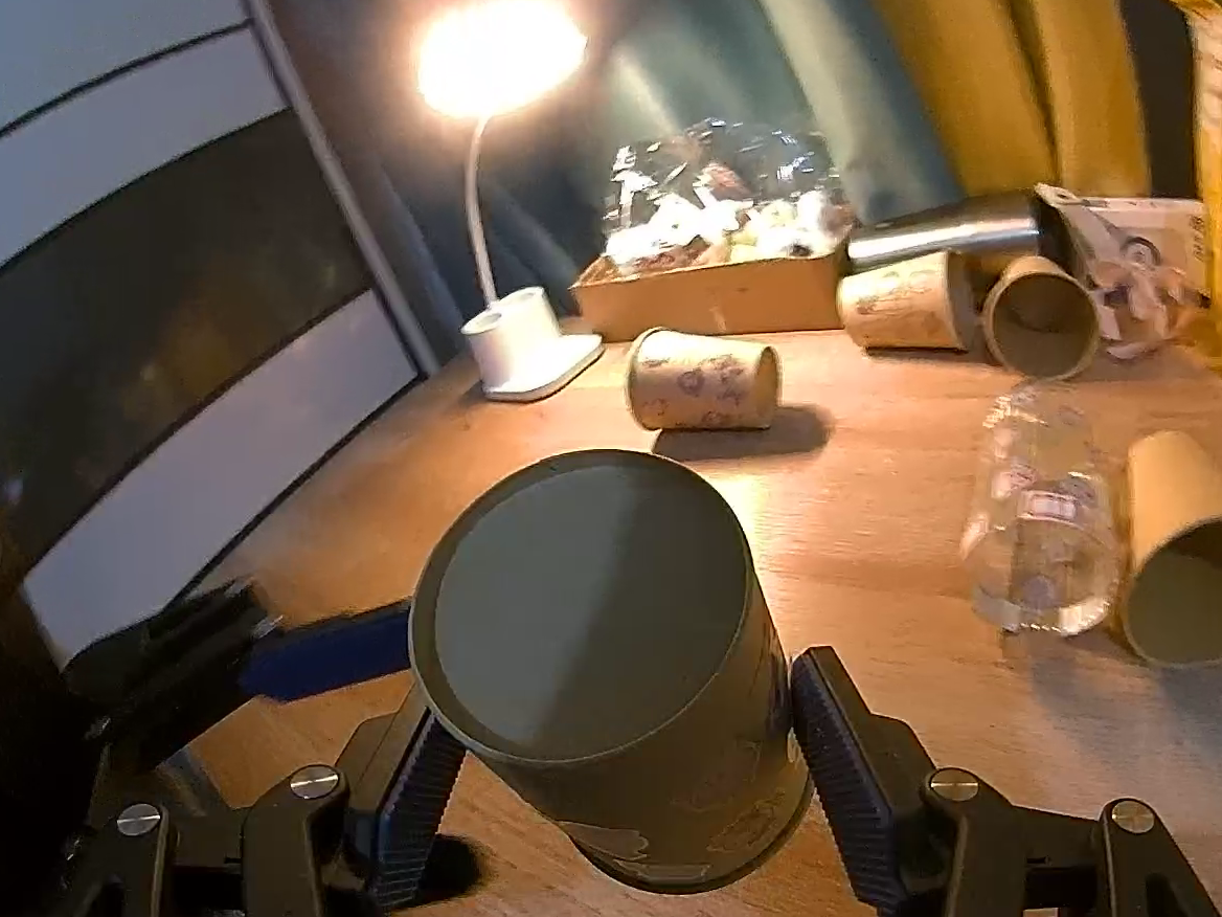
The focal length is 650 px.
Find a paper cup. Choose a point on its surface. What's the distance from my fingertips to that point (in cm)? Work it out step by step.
Where the fingertips would meet: pixel (637, 669), depth ≈ 12.9 cm
Paper cup: pixel (685, 380), depth ≈ 39.5 cm
Forward = object depth - fingertip depth = 39.5 - 12.9 = 26.6 cm
Right of the fingertips ≈ 3.2 cm
Down from the fingertips ≈ -10.5 cm
Straight-line distance = √(forward² + right² + down²) = √(26.6² + 3.2² + (-10.5)²) = 28.8 cm
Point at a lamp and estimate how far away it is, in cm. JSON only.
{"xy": [494, 54], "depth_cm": 39.4}
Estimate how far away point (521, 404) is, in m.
0.578
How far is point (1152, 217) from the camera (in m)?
0.318
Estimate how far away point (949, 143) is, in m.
0.403
